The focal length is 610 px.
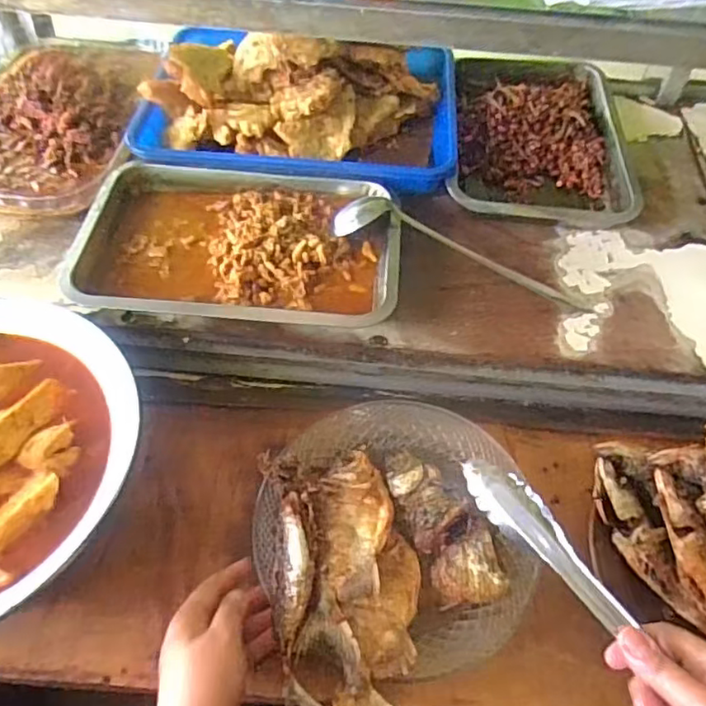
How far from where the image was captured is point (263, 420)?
1.865ft

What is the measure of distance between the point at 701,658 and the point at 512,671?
0.477 ft

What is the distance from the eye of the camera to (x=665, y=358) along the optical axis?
0.566 metres

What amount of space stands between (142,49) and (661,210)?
686mm

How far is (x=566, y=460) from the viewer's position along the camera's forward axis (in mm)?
558

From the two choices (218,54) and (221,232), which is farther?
(218,54)

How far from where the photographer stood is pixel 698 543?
445 mm

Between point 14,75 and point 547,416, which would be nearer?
point 547,416

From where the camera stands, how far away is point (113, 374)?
49.7cm

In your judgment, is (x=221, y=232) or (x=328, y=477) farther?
(x=221, y=232)

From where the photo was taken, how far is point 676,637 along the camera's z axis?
14.59 inches

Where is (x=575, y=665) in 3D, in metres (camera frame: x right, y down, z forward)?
(0.168, 0.235, 0.457)

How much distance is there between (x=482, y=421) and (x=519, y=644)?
0.193 meters

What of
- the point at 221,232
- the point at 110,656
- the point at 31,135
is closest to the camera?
the point at 110,656

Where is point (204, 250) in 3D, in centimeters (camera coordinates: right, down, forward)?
(-15.0, -10.4, 61.1)

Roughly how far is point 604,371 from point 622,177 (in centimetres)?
24.4

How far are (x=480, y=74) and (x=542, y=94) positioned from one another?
12.5cm

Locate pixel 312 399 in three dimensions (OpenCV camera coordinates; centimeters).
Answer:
(-3.9, 4.5, 58.2)

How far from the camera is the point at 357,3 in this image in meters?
0.423

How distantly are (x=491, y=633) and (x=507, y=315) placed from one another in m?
0.287

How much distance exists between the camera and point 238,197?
651 mm

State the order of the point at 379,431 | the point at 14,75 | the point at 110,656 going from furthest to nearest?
1. the point at 14,75
2. the point at 379,431
3. the point at 110,656

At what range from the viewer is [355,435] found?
0.537 metres
